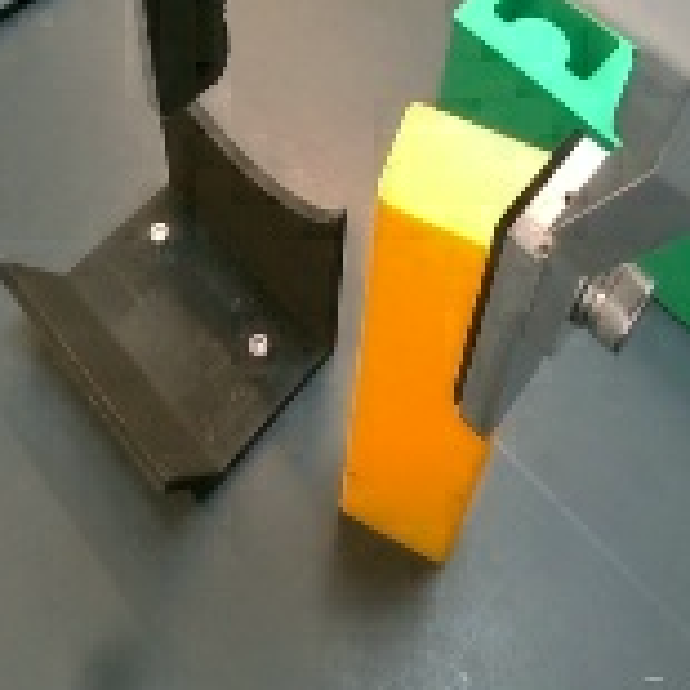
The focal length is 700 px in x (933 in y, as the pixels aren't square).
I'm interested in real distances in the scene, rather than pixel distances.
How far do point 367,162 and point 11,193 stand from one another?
7.98 inches

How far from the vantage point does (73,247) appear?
0.362m

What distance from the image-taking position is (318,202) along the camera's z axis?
15.29 inches

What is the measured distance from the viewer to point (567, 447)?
1.092 feet

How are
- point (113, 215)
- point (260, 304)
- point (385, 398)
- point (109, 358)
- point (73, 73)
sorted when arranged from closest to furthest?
1. point (385, 398)
2. point (109, 358)
3. point (260, 304)
4. point (113, 215)
5. point (73, 73)

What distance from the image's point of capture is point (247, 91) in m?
0.424

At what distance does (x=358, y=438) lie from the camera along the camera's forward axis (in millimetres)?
265

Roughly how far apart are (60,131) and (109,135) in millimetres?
30

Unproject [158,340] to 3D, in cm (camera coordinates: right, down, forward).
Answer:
(-9.1, -0.2, 33.3)

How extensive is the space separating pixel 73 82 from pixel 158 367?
0.584 ft

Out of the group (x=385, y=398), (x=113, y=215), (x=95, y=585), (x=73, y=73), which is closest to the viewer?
(x=385, y=398)

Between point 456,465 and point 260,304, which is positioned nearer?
point 456,465

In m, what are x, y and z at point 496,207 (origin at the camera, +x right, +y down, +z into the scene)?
(0.040, -0.027, 0.187)

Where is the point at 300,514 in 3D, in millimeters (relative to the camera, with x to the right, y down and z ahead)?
(-20, 56, 308)

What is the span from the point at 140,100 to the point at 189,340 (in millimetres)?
145

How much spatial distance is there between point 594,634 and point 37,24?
0.418 metres

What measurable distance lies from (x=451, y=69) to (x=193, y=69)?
270mm

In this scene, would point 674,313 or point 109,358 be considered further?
point 674,313

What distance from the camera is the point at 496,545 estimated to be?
0.309 metres

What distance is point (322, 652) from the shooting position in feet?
0.929

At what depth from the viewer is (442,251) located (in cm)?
18.8

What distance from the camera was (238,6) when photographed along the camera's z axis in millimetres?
459

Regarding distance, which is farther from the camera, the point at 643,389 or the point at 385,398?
the point at 643,389
